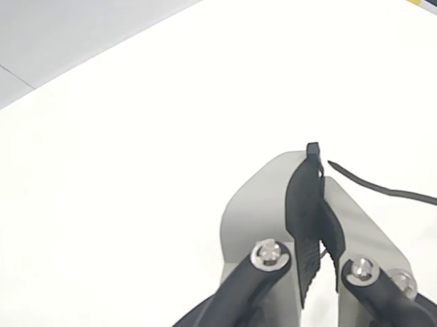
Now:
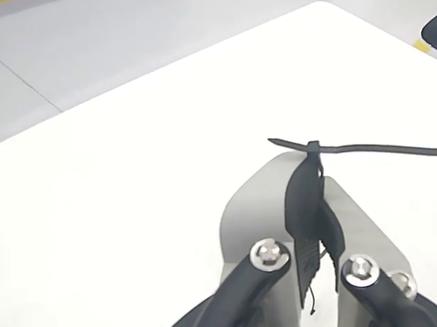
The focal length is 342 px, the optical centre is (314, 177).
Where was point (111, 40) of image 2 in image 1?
[86, 15]
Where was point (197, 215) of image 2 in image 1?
[185, 194]
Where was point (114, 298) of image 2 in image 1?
[106, 285]
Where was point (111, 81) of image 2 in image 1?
[91, 58]
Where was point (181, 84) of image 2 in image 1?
[158, 56]
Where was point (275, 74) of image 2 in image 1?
[258, 39]
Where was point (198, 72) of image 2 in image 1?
[174, 41]
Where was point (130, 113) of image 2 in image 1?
[106, 91]
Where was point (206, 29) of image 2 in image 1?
out of view
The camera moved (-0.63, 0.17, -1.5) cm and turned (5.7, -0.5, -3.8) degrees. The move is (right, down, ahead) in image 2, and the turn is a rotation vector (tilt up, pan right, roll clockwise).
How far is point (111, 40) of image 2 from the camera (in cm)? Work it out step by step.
Match in image 1: (86, 15)
Lens distortion: too large to triangulate
Depth by eye ≈ 148.9 cm
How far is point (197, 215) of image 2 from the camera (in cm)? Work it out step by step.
Match in image 1: (185, 194)
Lens distortion: small
With the camera's turn undone = (185, 194) rotated by (-5.7, 0.5, 3.8) degrees = (185, 220)
Shift in x = 185 - 197 = -12 px
Pixels from centre = 185 - 314 = -129 px
Depth = (focal length × move right - pixels from centre × move ahead) / shift = (342 × (-0.63) - (-129) × (-1.5)) / (-12) = (-215.46 - 193.5) / (-12) = -408.96 / (-12) = 34.1 cm
